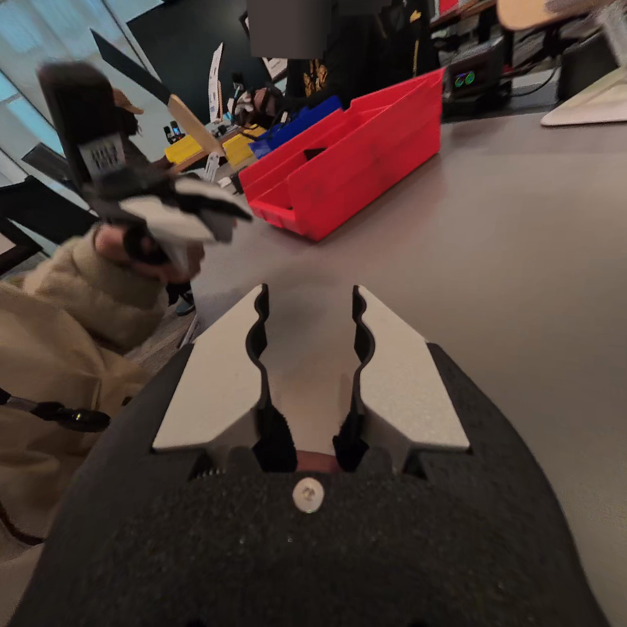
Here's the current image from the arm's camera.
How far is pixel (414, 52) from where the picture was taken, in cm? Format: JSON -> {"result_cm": 111.4}
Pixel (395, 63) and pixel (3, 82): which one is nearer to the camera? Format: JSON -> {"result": "pixel (395, 63)"}
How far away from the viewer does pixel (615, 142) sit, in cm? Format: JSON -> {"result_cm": 27.3}
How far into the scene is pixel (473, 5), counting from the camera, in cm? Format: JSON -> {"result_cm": 193.4}
